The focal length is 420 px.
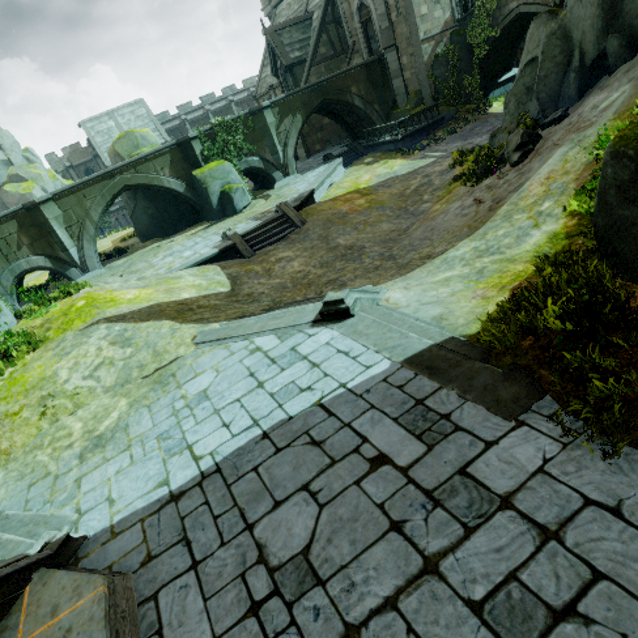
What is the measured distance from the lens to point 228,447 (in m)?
6.20

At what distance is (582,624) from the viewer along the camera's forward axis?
3054 millimetres

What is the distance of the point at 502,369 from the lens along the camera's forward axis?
5726 millimetres

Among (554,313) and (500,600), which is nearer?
(500,600)

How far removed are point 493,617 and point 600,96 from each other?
13372 millimetres

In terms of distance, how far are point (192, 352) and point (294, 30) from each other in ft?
121

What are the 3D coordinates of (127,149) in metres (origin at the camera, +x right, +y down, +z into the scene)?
(-12.48, -10.93, 27.01)

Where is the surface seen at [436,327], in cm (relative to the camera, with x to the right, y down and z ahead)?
(218, 17, 799)

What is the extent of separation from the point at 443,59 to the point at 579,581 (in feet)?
108

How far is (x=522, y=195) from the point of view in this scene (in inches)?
452

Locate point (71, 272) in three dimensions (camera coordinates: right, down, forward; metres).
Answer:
(-14.71, -2.72, 24.24)

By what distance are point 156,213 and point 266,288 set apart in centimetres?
1627

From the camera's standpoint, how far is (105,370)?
9.97 meters

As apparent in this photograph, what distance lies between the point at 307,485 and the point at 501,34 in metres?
32.8

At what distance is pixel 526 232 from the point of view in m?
9.93

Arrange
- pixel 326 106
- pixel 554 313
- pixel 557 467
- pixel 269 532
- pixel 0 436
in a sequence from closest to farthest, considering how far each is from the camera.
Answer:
pixel 557 467
pixel 269 532
pixel 554 313
pixel 0 436
pixel 326 106

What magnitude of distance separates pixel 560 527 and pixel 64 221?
27082 mm

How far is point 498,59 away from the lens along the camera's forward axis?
30.7 metres

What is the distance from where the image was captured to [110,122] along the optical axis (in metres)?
53.2

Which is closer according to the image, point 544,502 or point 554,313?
point 544,502

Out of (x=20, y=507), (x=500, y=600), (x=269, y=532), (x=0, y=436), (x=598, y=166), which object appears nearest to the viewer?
(x=500, y=600)

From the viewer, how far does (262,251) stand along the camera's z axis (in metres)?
18.8

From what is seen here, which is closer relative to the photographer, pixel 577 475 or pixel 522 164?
pixel 577 475
